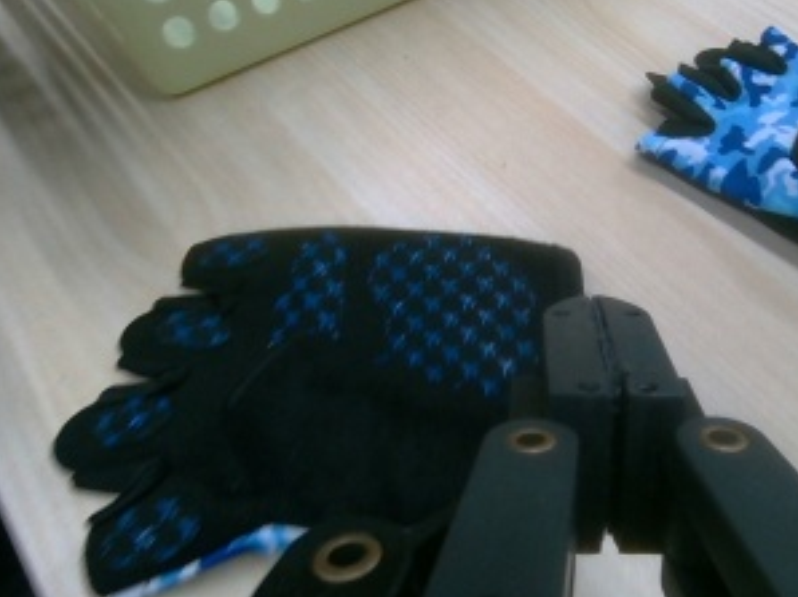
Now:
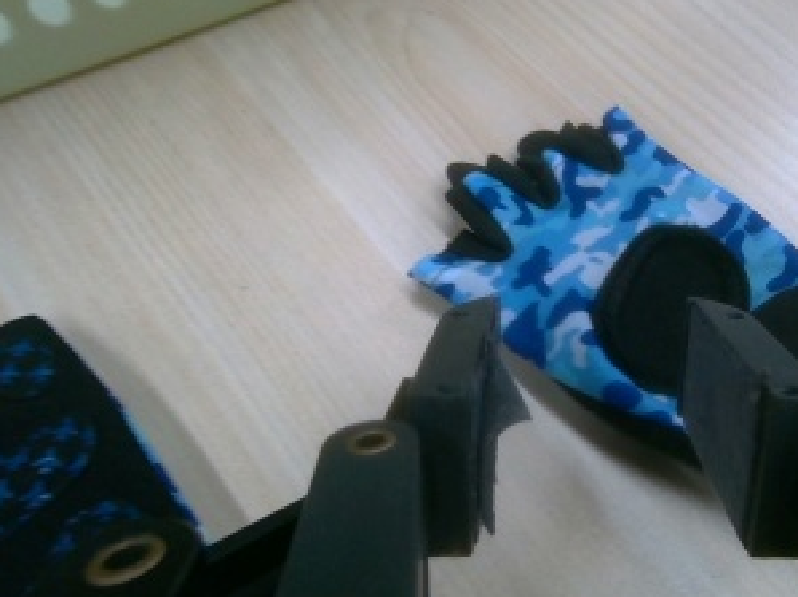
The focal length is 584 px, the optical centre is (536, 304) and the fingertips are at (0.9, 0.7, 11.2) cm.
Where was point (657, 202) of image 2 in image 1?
out of view
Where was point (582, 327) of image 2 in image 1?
[790, 169]
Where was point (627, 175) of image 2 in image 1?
[791, 75]
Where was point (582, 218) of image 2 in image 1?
[760, 106]
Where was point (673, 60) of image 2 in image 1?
out of view
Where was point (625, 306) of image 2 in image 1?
out of view
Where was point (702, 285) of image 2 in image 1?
out of view
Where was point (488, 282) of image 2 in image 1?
[702, 148]
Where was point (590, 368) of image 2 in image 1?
out of view
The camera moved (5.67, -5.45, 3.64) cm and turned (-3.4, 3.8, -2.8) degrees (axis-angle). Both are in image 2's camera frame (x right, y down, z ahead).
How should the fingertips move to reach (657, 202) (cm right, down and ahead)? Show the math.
In image 1: out of view, so can't triangulate
Estimated depth ~ 17.9 cm
Right of the camera = (x - centre x) * depth / focal length = (657 - 536) * 17.9 / 584 = 3.7 cm
Down from the camera = (y - centre y) * depth / focal length = (202 - 304) * 17.9 / 584 = -3.1 cm
From the fingertips = (right, down, depth) - fingertips = (3.7, -3.1, 17.9) - (0.9, 0.7, 11.2) = (2.8, -3.8, 6.7) cm
Between the fingers? no
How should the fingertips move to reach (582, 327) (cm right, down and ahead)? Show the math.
In image 1: (790, 169)
Lens distortion: small
Corrected for the turn = (790, 169) rotated by (3.4, -3.8, 2.8) degrees = (756, 148)
Parallax in y = 148 - 327 = -179 px
Pixels from centre = 148 - 304 = -156 px
Depth = (focal length * move down - pixels from centre * move ahead) / parallax = (584 * (-5.45) - (-156) * 3.64) / (-179) = (-3182.8 - (-567.84)) / (-179) = -2614.96 / (-179) = 14.6 cm
Right of the camera = (x - centre x) * depth / focal length = (582 - 536) * 14.6 / 584 = 1.2 cm
Down from the camera = (y - centre y) * depth / focal length = (327 - 304) * 14.6 / 584 = 0.6 cm
From the fingertips = (right, down, depth) - fingertips = (1.2, 0.6, 14.6) - (0.9, 0.7, 11.2) = (0.3, -0.1, 3.4) cm
Between the fingers? no
